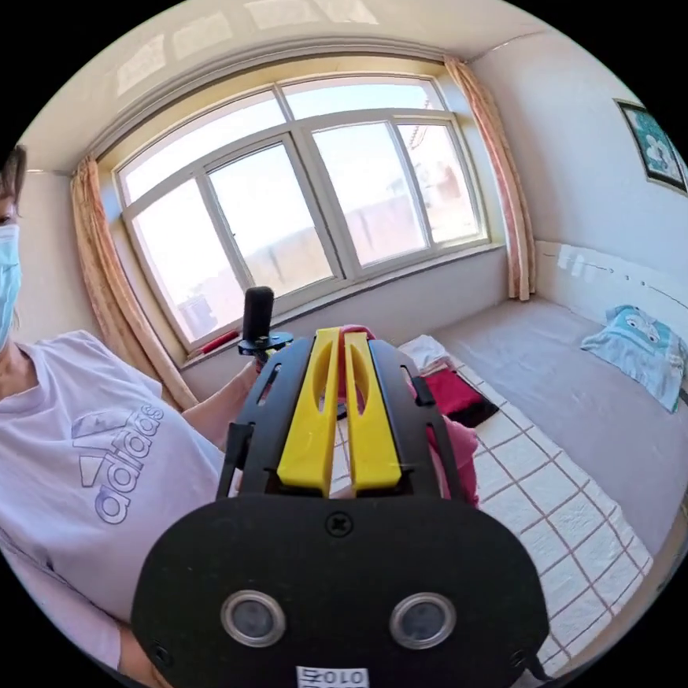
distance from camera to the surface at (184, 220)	138 cm
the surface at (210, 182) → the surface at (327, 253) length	114 cm
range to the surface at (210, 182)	130 cm
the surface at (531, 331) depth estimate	129 cm
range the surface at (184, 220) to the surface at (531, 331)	282 cm
